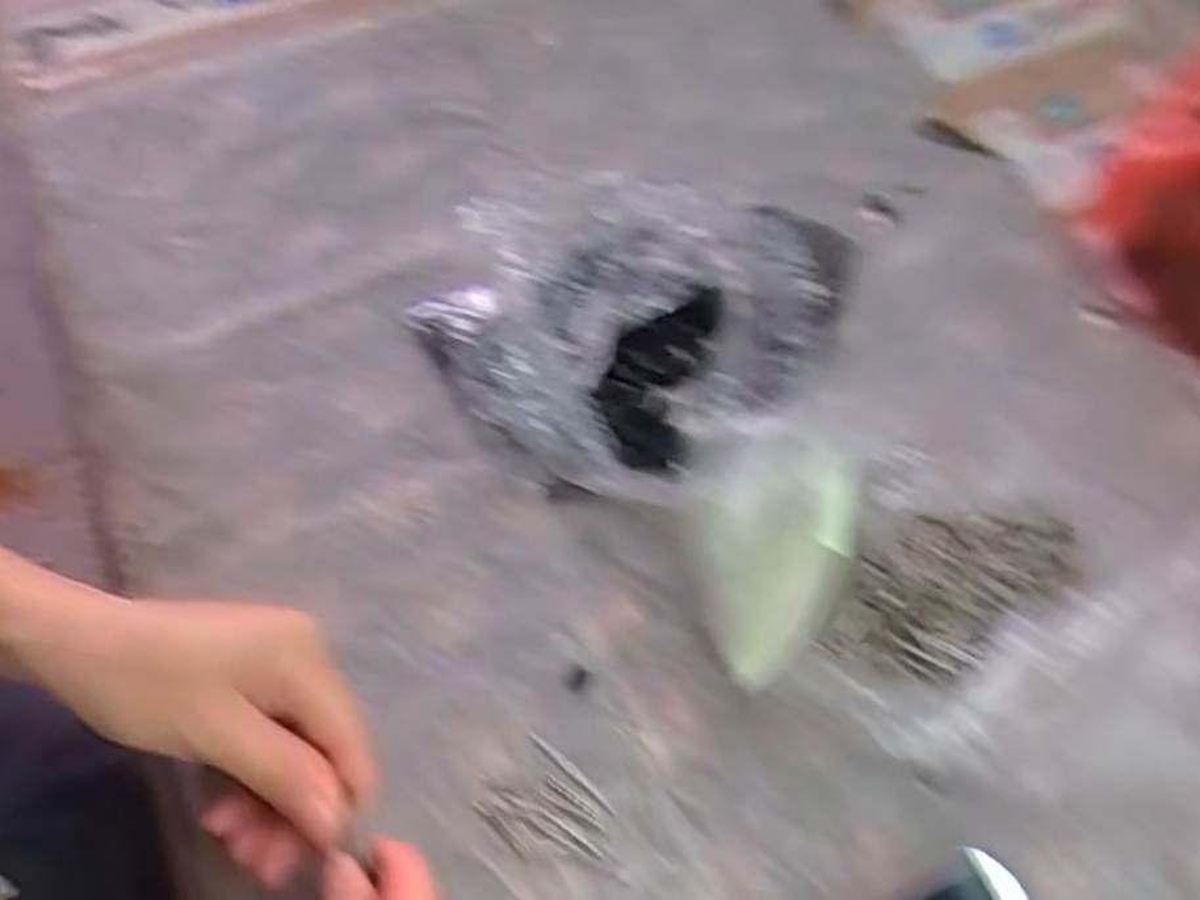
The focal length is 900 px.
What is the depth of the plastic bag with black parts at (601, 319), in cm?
37.9
